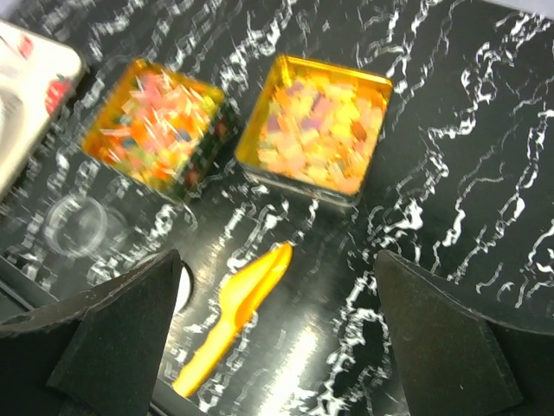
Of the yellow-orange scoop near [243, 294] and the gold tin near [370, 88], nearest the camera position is the yellow-orange scoop.
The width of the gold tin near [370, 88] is 17.3 centimeters.
